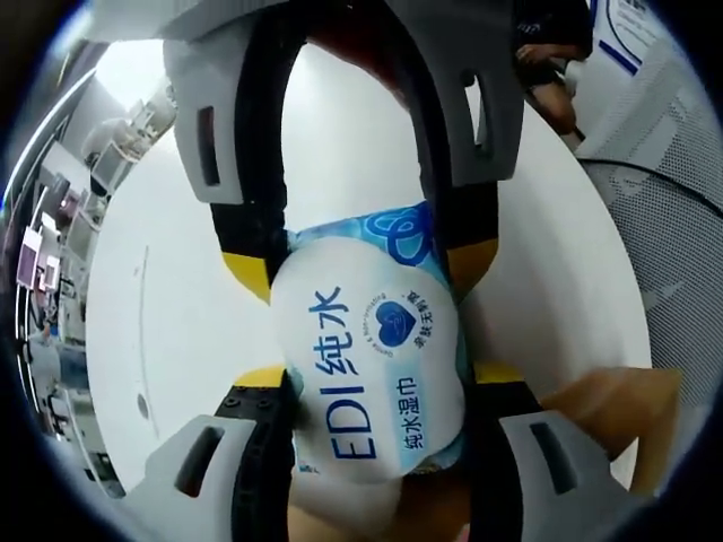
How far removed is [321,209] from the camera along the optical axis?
0.623 ft

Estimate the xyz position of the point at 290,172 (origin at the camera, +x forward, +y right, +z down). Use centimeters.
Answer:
(21.3, -7.9, -8.8)

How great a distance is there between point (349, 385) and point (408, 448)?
3.5cm

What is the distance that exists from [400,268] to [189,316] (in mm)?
226

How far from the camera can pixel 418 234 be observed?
0.339 ft

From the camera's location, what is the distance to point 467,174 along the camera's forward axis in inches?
2.53

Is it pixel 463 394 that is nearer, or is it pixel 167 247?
pixel 463 394

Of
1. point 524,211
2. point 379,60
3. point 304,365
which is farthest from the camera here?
point 524,211

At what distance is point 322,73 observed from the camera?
27.8 centimetres

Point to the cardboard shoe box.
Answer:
(617,411)

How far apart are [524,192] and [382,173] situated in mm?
119

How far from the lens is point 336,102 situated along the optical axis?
23.9 cm

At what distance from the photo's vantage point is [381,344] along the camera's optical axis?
8.5cm

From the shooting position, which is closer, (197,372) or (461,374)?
(461,374)

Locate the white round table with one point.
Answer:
(171,340)

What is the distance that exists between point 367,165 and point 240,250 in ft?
0.471

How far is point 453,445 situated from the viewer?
71mm

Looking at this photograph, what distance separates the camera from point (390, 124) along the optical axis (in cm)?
20.7

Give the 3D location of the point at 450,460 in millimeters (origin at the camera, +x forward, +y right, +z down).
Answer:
(69, 32, 80)
